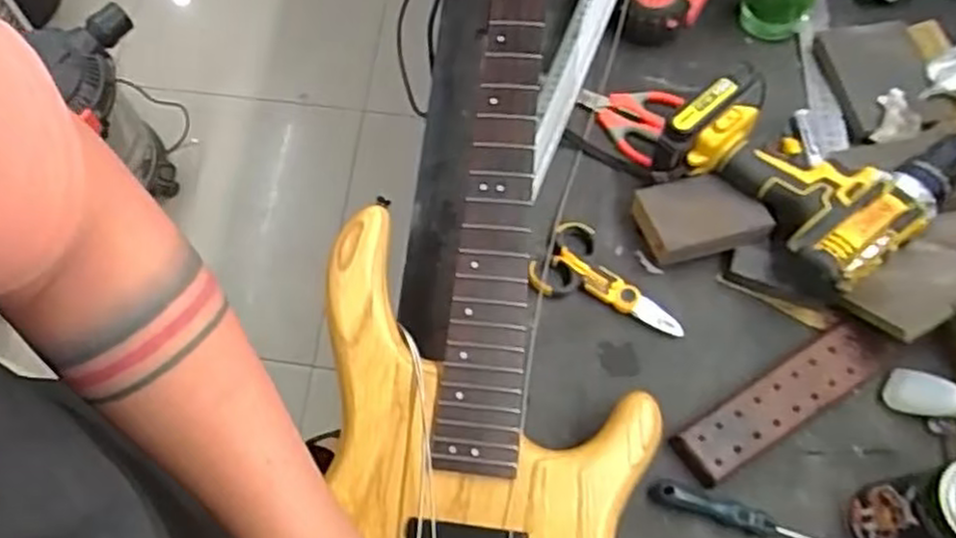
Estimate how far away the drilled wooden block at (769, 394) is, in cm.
61.8
